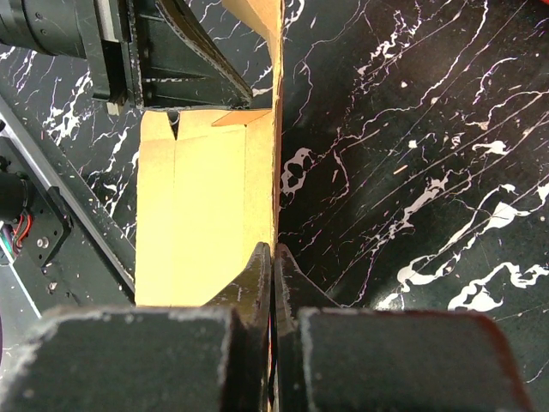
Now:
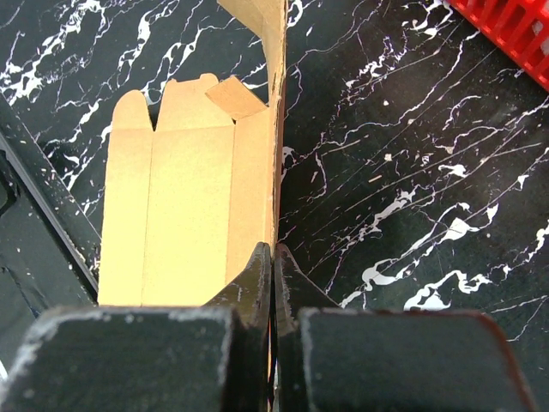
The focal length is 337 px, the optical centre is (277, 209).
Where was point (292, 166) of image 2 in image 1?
[310, 168]
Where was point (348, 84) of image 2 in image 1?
[360, 71]
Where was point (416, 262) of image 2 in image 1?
[457, 256]
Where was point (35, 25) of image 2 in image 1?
[68, 69]
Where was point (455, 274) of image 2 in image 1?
[504, 267]
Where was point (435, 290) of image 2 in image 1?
[482, 287]
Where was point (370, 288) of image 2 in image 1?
[407, 289]
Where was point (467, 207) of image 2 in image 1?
[511, 188]
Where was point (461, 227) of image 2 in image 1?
[506, 213]
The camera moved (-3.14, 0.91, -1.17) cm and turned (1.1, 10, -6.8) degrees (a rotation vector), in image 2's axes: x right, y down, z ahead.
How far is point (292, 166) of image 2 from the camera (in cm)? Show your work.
Match in image 1: (310, 168)
Lens distortion: small
Corrected for the turn = (310, 168) rotated by (-1.1, -10, 6.8) degrees = (255, 175)
Shift in x = 255 − 292 = -37 px
Pixels from centre = 255 − 277 = -22 px
Depth = (focal length × move right − pixels from centre × move ahead) / shift = (337 × (-3.14) − (-22) × (-1.17)) / (-37) = (-1058.18 − 25.74) / (-37) = -1083.92 / (-37) = 29.3 cm
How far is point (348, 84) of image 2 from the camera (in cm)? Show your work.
Match in image 1: (360, 71)
Lens distortion: small
Corrected for the turn = (360, 71) rotated by (-1.1, -10, 6.8) degrees = (314, 90)
Shift in x = 314 − 348 = -34 px
Pixels from centre = 314 − 277 = 37 px
Depth = (focal length × move right − pixels from centre × move ahead) / shift = (337 × (-3.14) − 37 × (-1.17)) / (-34) = (-1058.18 − (-43.29)) / (-34) = -1014.89 / (-34) = 29.8 cm
